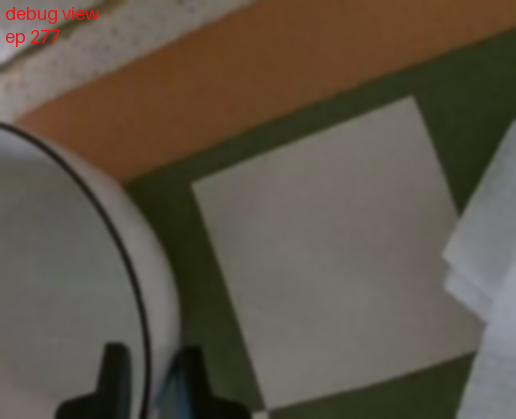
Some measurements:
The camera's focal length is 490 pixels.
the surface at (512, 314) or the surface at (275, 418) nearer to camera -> The surface at (512, 314)
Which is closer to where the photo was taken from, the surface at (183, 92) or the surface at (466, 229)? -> The surface at (466, 229)
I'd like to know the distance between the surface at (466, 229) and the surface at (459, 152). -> 26mm
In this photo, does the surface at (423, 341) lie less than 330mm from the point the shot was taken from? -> Yes
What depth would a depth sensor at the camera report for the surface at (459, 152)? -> 144mm
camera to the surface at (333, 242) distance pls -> 154mm
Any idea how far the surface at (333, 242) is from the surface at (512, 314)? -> 60mm
